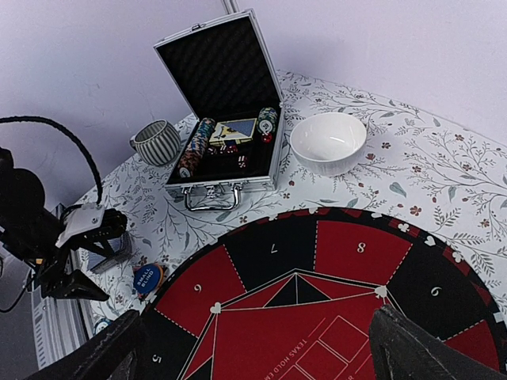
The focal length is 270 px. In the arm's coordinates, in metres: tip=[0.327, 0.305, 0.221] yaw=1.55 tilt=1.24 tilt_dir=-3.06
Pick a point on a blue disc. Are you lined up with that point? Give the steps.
Blue disc: pixel (146, 277)
Where the gripper would land if lowered vertically: (314, 371)
Gap right in the image ≈ -0.227 m
Gap up in the image ≈ 0.138 m
Image right, in the arm's axes = (cos(yaw), sin(yaw)) = (cos(1.55), sin(1.55)) = (0.021, 1.000)
Image up, in the arm's axes = (-sin(yaw), cos(yaw)) = (-1.000, 0.021)
Move = gap right · image right + gap up · image up = -0.227 · (0.021, 1.000) + 0.138 · (-1.000, 0.021) = (-0.143, -0.224) m
New position = tip + move = (0.327, 0.305) + (-0.143, -0.224) = (0.184, 0.081) m
Length of the move = √((-0.143)² + (-0.224)²) = 0.266 m
Lined up (within 0.02 m)? 0.266 ≥ 0.02, so no
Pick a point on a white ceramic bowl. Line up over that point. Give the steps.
White ceramic bowl: pixel (328, 142)
Where the gripper would land if lowered vertically: (314, 371)
Gap right in the image ≈ 0.073 m
Gap up in the image ≈ 0.322 m
Image right, in the arm's axes = (cos(yaw), sin(yaw)) = (cos(1.55), sin(1.55)) = (0.021, 1.000)
Image up, in the arm's axes = (-sin(yaw), cos(yaw)) = (-1.000, 0.021)
Move = gap right · image right + gap up · image up = 0.073 · (0.021, 1.000) + 0.322 · (-1.000, 0.021) = (-0.320, 0.080) m
New position = tip + move = (0.327, 0.305) + (-0.320, 0.080) = (0.007, 0.385) m
Length of the move = √((-0.320)² + 0.080²) = 0.330 m
Lined up to begin with (within 0.02 m)? 0.330 ≥ 0.02, so no
